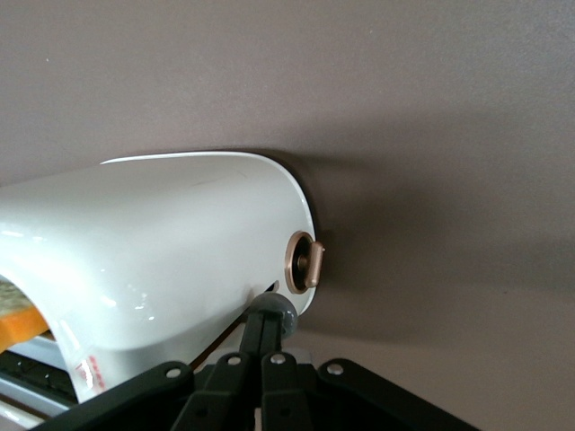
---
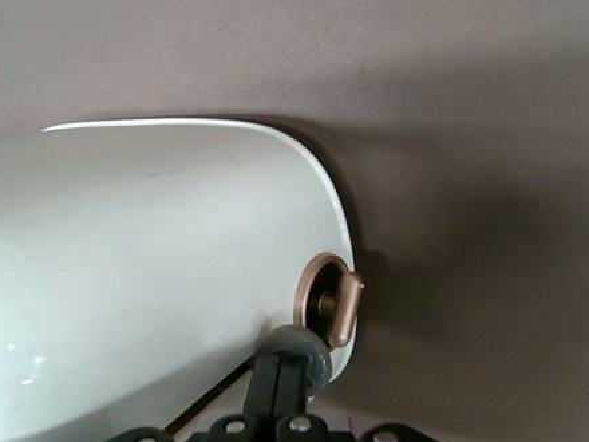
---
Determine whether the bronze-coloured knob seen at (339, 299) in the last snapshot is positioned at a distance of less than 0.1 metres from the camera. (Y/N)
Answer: N
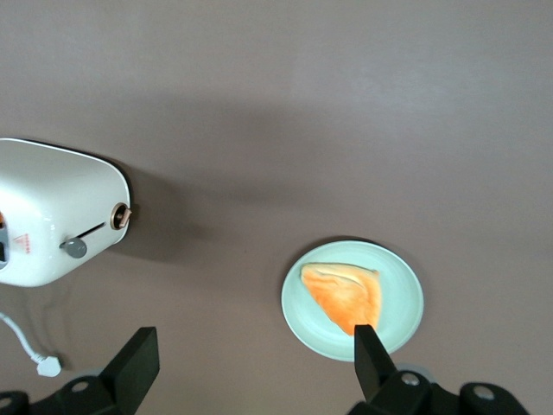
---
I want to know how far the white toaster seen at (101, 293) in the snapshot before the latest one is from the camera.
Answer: about 0.131 metres
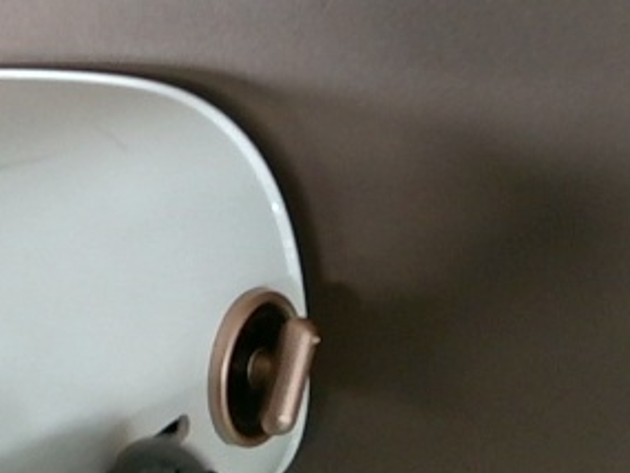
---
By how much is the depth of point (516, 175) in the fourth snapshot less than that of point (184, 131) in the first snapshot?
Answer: 0.068 metres
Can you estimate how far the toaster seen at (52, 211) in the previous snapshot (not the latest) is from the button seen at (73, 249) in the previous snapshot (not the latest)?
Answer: about 0.047 metres
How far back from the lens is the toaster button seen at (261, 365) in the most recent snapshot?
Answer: about 0.209 metres
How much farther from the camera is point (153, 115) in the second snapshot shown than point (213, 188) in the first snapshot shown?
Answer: 0.098 metres
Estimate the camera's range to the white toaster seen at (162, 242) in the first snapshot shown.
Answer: about 0.139 metres
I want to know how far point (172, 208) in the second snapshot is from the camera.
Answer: about 0.158 metres
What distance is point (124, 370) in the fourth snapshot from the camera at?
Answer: about 0.170 metres
